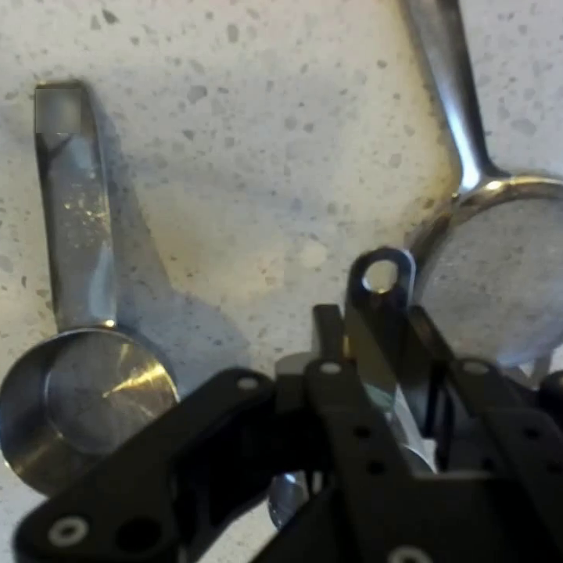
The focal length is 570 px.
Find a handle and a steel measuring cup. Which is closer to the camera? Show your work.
Handle: pixel (66, 131), depth ≈ 16.1 cm
Steel measuring cup: pixel (87, 389), depth ≈ 20.2 cm
Compare the depths: 16.1 < 20.2
Closer: handle
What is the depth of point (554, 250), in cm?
18.5
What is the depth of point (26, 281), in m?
0.191
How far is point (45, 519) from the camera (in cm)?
8.4
